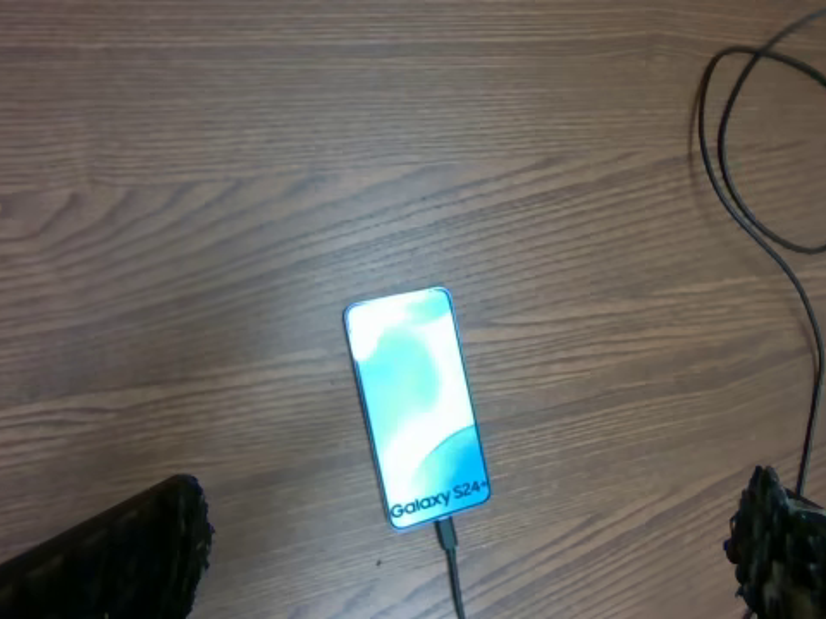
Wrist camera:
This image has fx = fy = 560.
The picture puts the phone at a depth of 38.9 cm.
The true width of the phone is 7.3 cm.
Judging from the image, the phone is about 15.7 cm long.
